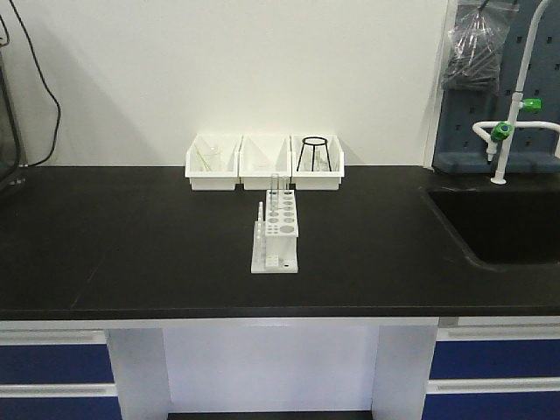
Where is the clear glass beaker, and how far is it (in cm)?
(209, 147), 145.1 cm
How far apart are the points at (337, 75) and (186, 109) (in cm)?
50.0
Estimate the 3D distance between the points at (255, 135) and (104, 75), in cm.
52.3
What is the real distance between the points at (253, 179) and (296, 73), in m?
0.377
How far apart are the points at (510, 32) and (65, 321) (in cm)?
141.9
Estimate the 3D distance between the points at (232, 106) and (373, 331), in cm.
85.0
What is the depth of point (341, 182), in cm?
130.0
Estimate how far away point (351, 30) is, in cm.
132.6
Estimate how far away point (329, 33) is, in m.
1.329
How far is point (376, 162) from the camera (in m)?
1.487
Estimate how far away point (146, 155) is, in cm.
149.0
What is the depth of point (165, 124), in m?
1.439
